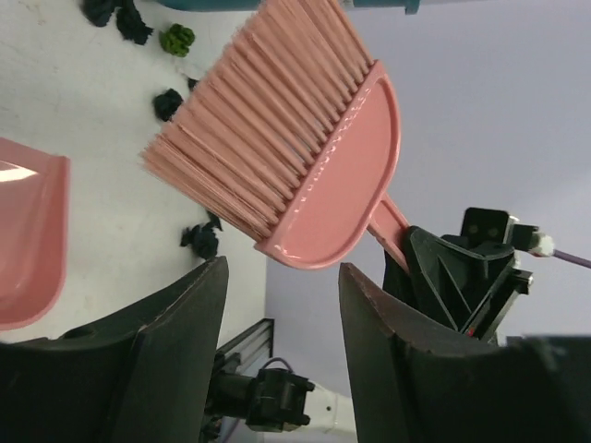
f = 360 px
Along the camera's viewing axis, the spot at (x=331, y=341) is 84.0 centimetres out.
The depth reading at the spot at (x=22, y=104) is 25.5 centimetres.
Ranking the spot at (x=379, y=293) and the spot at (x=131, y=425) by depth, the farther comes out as the spot at (x=379, y=293).
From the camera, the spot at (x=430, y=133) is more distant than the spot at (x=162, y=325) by 69.7 centimetres.
